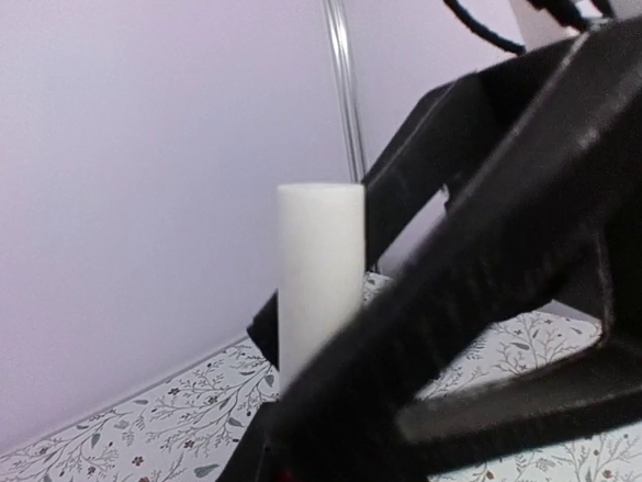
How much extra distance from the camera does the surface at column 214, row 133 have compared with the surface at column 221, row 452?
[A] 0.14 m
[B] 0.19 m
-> B
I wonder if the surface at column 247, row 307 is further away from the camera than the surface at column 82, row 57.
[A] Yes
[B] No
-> A
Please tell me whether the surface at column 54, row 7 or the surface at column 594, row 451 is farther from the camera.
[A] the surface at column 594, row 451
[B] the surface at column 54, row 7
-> B
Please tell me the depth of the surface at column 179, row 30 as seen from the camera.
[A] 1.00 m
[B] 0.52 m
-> B
